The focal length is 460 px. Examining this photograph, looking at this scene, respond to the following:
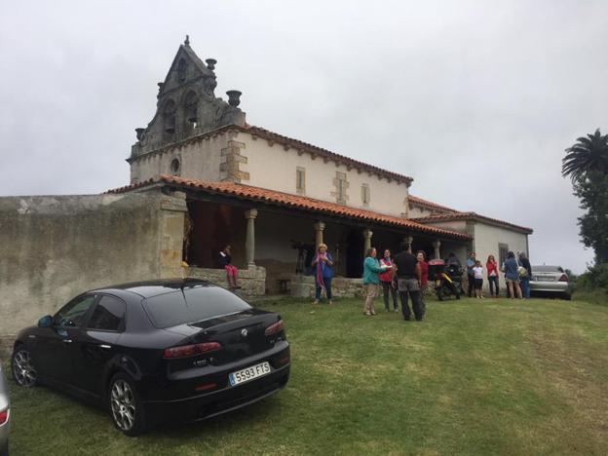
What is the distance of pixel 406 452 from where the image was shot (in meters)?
4.29

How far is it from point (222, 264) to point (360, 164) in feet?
34.4

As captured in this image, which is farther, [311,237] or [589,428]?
[311,237]

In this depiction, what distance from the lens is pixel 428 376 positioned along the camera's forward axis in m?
6.39

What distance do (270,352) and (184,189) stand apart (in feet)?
25.0

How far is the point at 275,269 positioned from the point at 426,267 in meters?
6.38

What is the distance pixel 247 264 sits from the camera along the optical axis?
14461 mm

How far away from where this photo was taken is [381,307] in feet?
39.9

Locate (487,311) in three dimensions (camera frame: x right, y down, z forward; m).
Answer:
(4.74, 2.15, 11.97)

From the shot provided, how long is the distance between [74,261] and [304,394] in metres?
5.82

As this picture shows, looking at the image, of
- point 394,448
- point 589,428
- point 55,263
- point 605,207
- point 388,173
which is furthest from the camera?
point 605,207

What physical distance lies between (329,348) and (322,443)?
327cm

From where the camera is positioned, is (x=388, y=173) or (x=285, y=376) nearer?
(x=285, y=376)

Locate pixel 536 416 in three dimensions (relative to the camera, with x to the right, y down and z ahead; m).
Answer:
(2.66, 2.16, 5.31)

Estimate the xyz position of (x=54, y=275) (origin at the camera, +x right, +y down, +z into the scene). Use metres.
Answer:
(-4.81, 0.91, 8.92)

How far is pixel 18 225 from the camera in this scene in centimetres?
867

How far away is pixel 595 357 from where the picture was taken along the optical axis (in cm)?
781

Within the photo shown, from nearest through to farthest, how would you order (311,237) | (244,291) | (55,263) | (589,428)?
(589,428)
(55,263)
(244,291)
(311,237)

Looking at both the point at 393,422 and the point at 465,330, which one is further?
the point at 465,330

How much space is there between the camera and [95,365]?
501 cm

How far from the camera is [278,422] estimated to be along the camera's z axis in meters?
4.88

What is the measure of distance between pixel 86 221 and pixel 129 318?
16.7ft

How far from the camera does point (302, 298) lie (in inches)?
551
